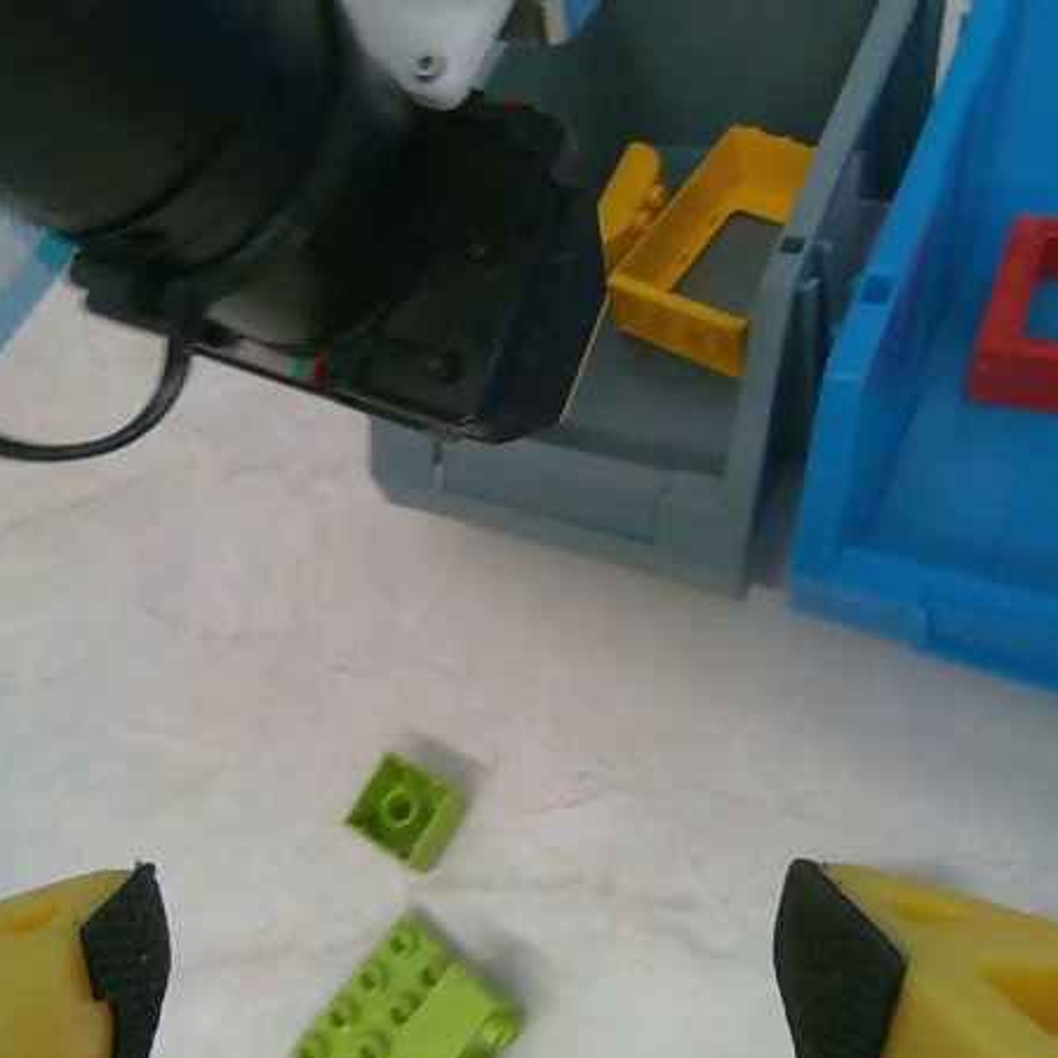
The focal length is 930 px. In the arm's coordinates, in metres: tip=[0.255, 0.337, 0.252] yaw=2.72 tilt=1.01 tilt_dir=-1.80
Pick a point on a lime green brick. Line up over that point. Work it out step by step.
Lime green brick: pixel (410, 812)
Spot straight below the gripper: (698, 1038)
Gap right in the picture ≈ -0.094 m
Gap up in the picture ≈ 0.078 m
Picture right, in the arm's axes = (cos(yaw), sin(yaw)) = (cos(2.72), sin(2.72)) = (-0.912, 0.409)
Picture up, in the arm's axes = (-sin(yaw), cos(yaw)) = (-0.409, -0.912)
Move = gap right × picture right + gap up × picture up = -0.094 × (-0.912, 0.409) + 0.078 × (-0.409, -0.912) = (0.054, -0.110) m
New position = tip + move = (0.255, 0.337) + (0.054, -0.110) = (0.309, 0.227) m
Distance to move = √(0.054² + (-0.110)²) = 0.123 m
Lined up before moving (within 0.02 m)? 0.123 ≥ 0.02, so no
